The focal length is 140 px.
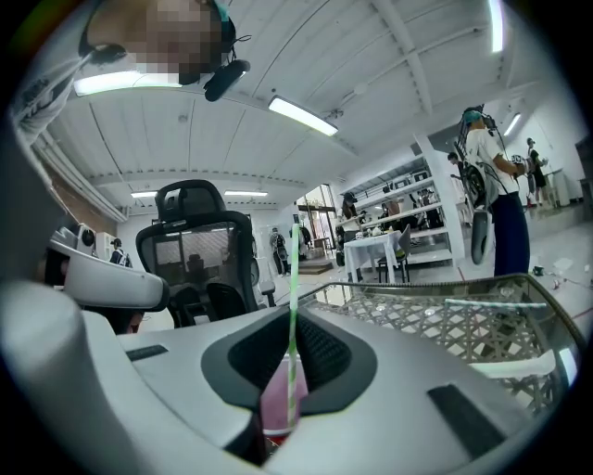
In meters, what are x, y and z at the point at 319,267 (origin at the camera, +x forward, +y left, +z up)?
(3.195, -0.490, -0.725)

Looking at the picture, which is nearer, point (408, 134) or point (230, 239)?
point (230, 239)

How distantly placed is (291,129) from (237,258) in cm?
236.4

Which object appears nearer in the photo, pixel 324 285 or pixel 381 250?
pixel 324 285

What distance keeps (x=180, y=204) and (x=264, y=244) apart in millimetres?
4011

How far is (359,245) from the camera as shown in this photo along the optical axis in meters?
1.547

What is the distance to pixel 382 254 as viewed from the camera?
240.3cm

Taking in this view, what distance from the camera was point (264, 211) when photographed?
4.521 m

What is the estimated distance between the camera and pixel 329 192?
4.894 meters

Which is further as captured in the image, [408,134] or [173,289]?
[408,134]

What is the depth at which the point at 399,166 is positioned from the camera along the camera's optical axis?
1871 millimetres

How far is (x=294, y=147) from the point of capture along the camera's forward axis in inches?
96.20

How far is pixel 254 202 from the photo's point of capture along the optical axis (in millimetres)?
4332

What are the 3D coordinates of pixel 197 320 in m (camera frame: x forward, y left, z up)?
(0.395, 0.361, -0.302)

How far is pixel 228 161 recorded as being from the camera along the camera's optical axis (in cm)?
235.8

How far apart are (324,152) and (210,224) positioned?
3.050m

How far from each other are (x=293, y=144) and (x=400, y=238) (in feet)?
7.686
